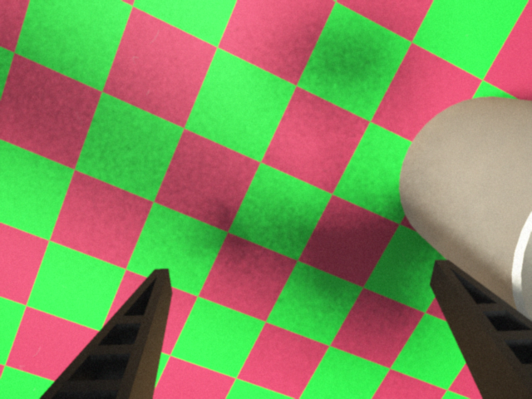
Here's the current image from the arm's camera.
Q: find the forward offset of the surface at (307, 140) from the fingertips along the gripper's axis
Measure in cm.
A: approx. 10.4 cm
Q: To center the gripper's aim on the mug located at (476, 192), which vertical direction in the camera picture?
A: up
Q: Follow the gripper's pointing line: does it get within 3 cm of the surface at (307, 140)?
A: yes
